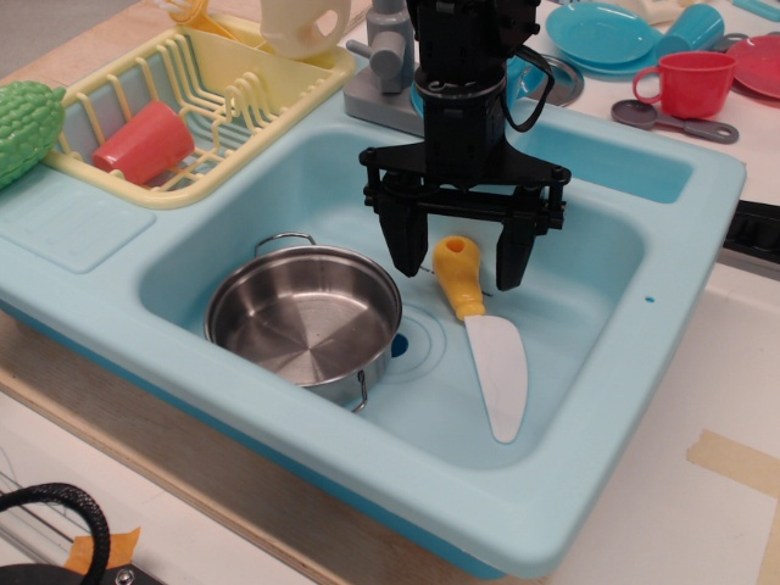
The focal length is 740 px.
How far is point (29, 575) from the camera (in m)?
0.264
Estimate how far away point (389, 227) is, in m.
0.377
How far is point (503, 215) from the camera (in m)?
0.360
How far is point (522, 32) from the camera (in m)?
0.317
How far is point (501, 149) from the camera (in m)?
0.363
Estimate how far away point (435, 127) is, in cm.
33.5
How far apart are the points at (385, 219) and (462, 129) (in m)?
0.066
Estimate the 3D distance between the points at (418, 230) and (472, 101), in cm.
9.8
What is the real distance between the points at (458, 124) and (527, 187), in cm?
5.0
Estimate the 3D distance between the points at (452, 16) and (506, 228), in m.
0.102
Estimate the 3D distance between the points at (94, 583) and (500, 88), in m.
0.251
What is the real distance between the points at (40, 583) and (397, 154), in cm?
23.8
